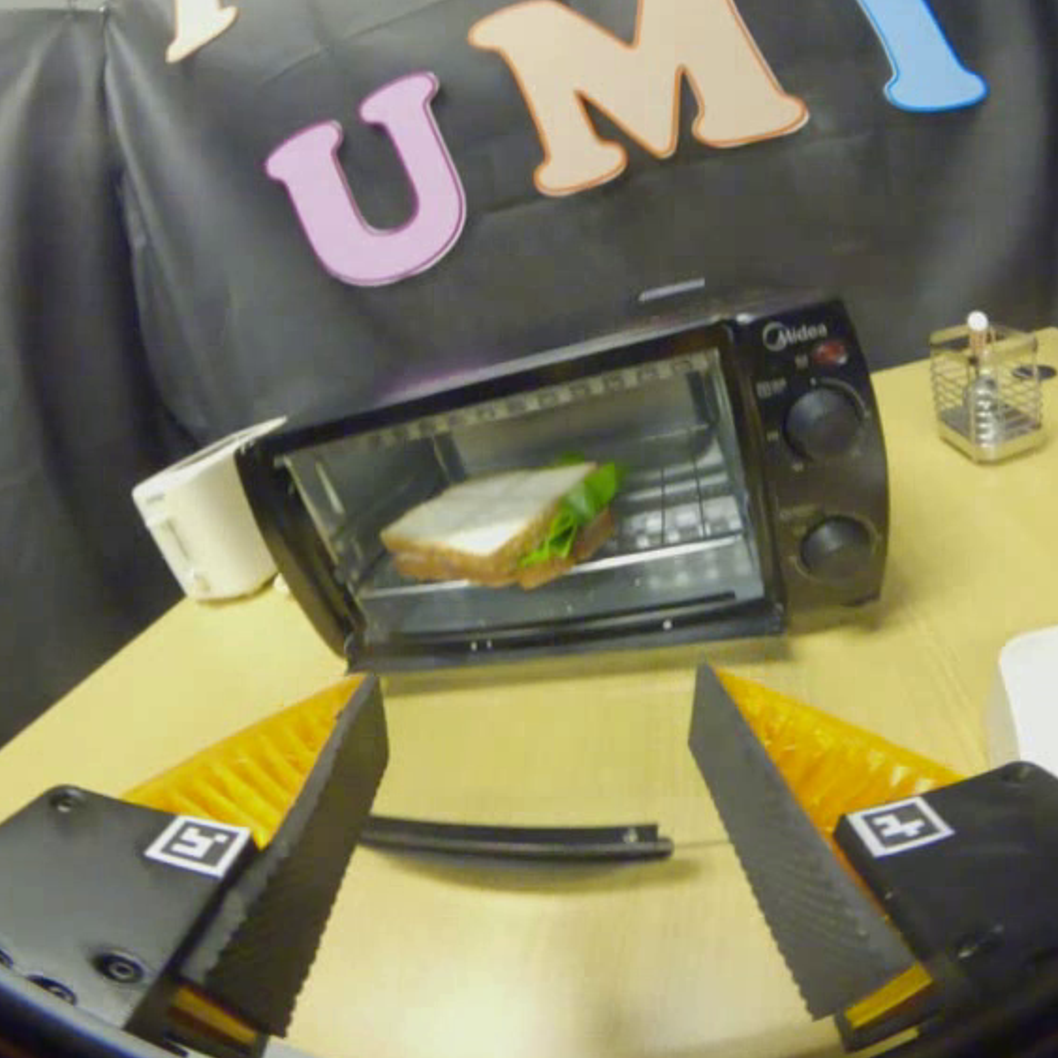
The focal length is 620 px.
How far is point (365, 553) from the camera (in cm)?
40.3
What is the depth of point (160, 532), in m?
0.601
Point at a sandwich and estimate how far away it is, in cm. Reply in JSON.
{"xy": [512, 527], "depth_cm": 32.8}
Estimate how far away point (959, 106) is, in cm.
52.8
